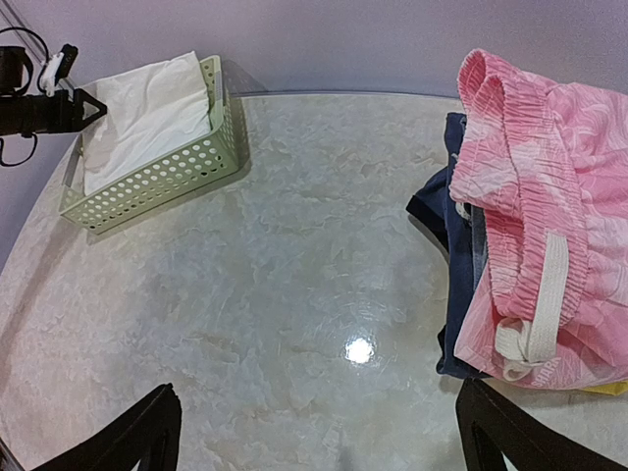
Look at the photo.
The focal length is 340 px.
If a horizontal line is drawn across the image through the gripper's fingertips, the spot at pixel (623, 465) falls below it.
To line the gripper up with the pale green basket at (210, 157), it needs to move 13.1 centimetres to the left.
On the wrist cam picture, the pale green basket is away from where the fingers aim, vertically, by 0.7 centimetres up.
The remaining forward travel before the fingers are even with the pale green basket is 34.1 centimetres.
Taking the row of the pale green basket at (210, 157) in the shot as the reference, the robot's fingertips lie below it.
